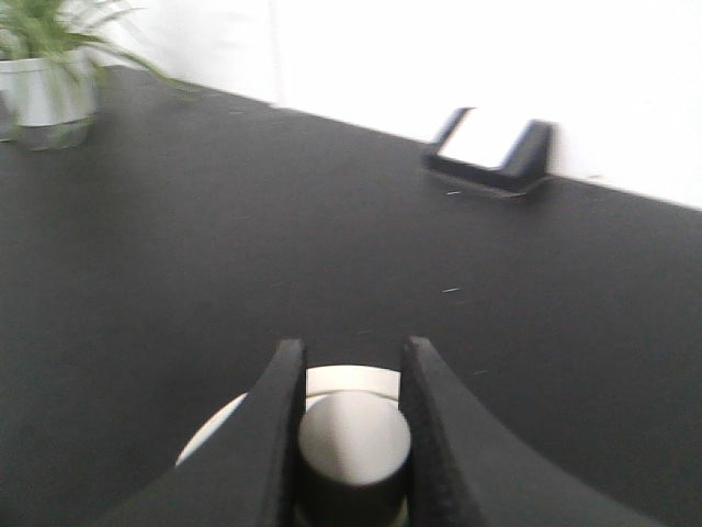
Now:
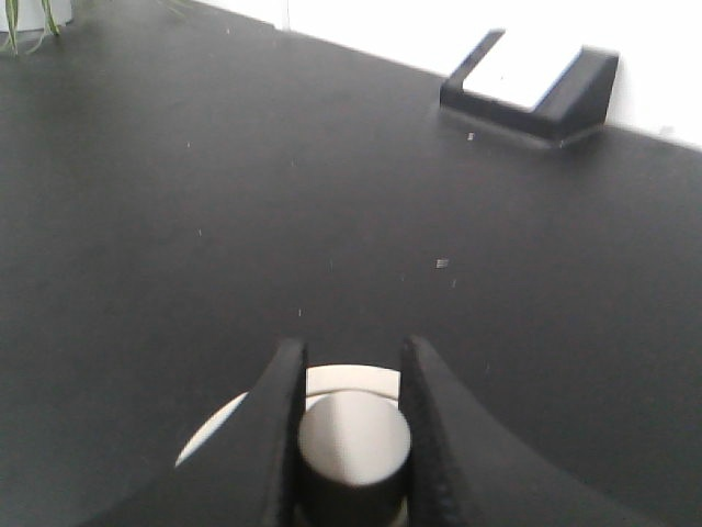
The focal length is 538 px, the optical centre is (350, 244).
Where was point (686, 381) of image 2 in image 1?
[615, 348]
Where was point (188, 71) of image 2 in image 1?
[213, 152]
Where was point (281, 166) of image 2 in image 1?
[315, 227]
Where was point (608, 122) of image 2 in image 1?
[551, 174]
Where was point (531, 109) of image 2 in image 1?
[495, 168]
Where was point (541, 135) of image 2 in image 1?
[503, 188]
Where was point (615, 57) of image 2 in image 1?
[557, 127]
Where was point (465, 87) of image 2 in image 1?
[443, 154]
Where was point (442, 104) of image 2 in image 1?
[425, 168]
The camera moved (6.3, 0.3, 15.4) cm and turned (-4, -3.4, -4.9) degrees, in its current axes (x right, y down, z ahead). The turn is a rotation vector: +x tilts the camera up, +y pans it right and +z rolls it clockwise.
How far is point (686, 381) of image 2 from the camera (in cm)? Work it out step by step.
Same point in image 1: (615, 348)
Lens distortion: small
With the camera's turn undone = (615, 348) rotated by (4, 3.4, 4.9) degrees = (644, 336)
Parallax in y = 336 - 381 = -45 px
Pixels from centre = 336 - 244 = 92 px
Depth = (focal length * move down - pixels from centre * move ahead) / parallax = (538 * 0.3 - 92 * 15.4) / (-45) = (161.4 - 1416.8) / (-45) = -1255.4 / (-45) = 27.9 cm
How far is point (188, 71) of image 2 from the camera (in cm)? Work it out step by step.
Same point in image 1: (213, 152)
Lens distortion: small
With the camera's turn undone = (213, 152) rotated by (4, 3.4, 4.9) degrees = (255, 104)
Parallax in x = 255 - 188 = 67 px
Pixels from centre = 255 - 350 = -95 px
Depth = (focal length * move right - pixels from centre * move ahead) / parallax = (538 * 6.3 - (-95) * 15.4) / 67 = (3389.4 - (-1463)) / 67 = 4852.4 / 67 = 72.4 cm
